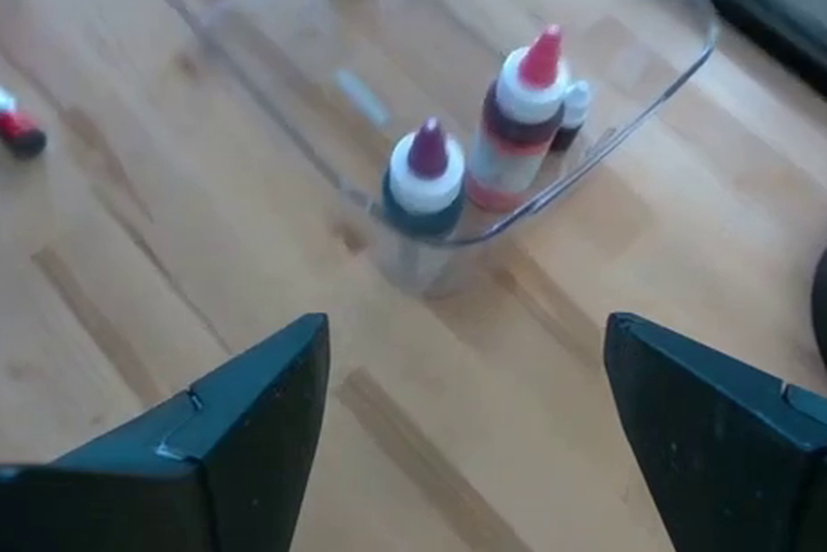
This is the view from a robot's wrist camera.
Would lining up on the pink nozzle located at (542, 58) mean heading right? Yes.
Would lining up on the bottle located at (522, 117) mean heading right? Yes.
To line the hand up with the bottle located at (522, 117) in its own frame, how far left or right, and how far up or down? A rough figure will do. Right: 2 centimeters; up: 3 centimeters.
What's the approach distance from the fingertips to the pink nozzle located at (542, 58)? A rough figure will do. About 9 centimeters.
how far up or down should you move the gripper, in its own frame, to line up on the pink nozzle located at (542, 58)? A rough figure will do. Up: 5 centimeters.
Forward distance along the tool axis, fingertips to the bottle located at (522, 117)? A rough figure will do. About 10 centimeters.
